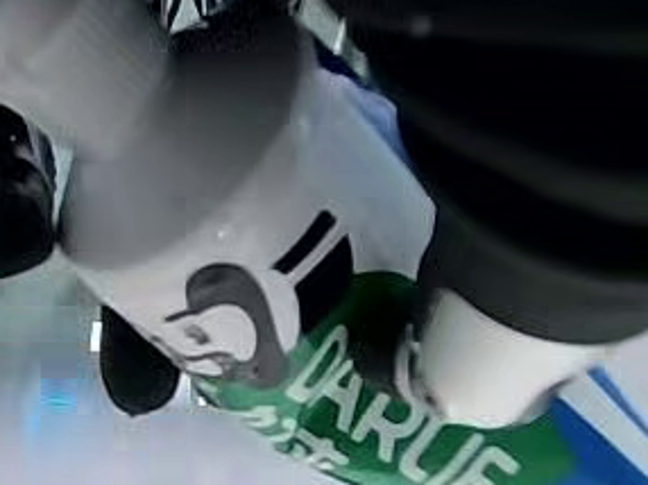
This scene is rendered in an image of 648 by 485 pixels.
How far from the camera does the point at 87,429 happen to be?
50.4 cm

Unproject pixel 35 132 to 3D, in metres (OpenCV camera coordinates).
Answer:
(-0.055, -0.021, 0.129)

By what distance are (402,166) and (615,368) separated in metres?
0.786

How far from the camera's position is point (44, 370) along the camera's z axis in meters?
0.505

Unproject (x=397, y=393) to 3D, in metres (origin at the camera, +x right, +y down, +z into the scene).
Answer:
(0.012, 0.025, 0.122)

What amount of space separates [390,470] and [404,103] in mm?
93

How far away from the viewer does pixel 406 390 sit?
0.116 m

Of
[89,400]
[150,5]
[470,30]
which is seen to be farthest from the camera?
[89,400]

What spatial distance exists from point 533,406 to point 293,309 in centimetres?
3.8

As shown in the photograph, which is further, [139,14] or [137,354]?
[137,354]

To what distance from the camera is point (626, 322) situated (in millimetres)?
84

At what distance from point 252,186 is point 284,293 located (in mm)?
21

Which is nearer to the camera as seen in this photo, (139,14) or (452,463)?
(139,14)

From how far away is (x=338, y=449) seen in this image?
0.455ft

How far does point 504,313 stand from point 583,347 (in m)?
0.010

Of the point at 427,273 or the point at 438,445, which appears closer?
the point at 427,273

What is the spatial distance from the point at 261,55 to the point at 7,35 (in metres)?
0.033

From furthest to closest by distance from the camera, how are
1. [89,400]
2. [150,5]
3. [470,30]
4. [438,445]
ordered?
[89,400] > [438,445] > [150,5] > [470,30]

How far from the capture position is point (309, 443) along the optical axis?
0.445ft

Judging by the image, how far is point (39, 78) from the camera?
0.080 m

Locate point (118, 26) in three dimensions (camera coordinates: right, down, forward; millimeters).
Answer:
(-24, -25, 81)

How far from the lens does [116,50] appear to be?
83 millimetres

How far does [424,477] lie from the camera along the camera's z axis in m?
0.145
